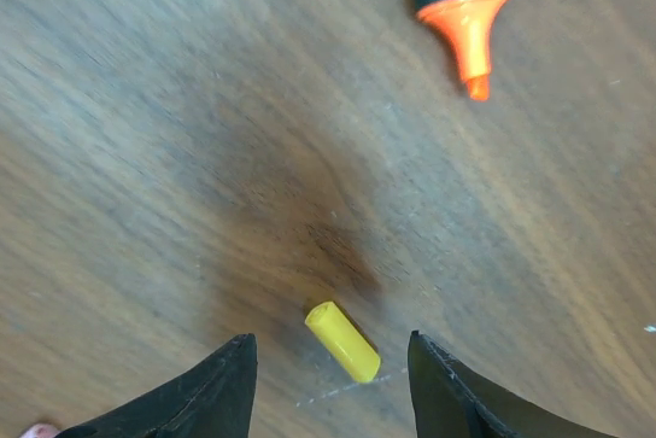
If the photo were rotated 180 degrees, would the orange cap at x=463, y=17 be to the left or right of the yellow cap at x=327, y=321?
left

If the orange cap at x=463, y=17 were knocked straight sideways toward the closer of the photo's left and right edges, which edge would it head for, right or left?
right

